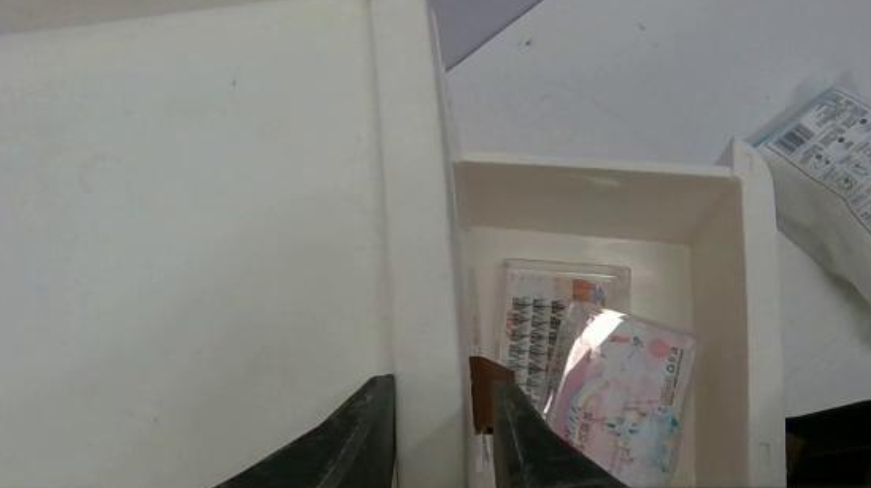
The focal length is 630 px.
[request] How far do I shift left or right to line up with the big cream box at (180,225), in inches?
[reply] 2.9 inches to the left
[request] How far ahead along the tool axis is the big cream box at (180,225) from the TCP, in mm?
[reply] Approximately 47 millimeters
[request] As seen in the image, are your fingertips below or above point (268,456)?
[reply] Above
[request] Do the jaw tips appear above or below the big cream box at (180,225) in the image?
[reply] Below
